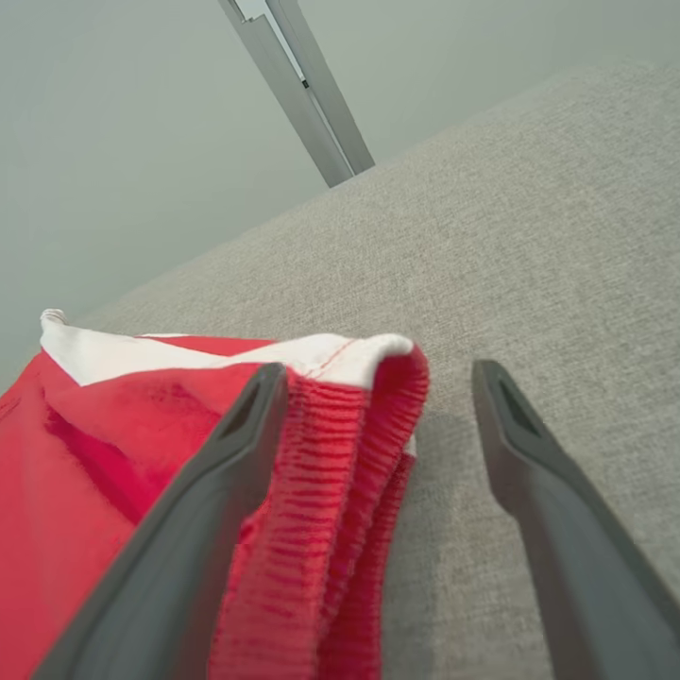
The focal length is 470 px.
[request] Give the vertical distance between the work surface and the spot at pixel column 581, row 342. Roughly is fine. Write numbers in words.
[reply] zero inches
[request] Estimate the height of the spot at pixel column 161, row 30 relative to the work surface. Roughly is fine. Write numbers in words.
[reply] five inches
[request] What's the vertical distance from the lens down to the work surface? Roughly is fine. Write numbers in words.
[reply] four inches
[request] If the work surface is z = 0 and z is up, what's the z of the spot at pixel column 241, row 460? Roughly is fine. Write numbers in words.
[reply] two inches
